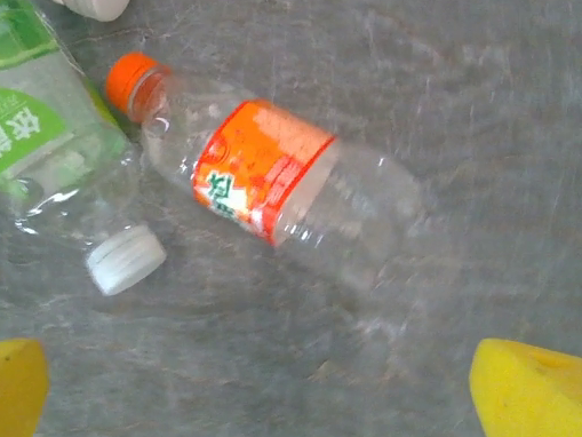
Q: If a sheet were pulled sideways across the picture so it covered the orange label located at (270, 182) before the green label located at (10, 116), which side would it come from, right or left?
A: right
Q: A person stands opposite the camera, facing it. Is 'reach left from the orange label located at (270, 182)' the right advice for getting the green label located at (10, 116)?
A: no
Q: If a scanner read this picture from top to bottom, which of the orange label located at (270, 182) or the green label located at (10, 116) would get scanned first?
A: the green label
